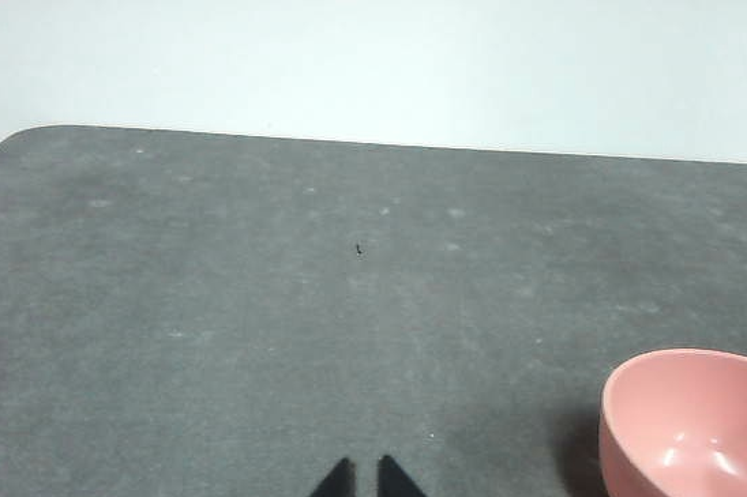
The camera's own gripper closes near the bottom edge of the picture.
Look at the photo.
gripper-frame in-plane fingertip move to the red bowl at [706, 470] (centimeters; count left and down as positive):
-15.6, 9.2
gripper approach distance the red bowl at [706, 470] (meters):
0.142
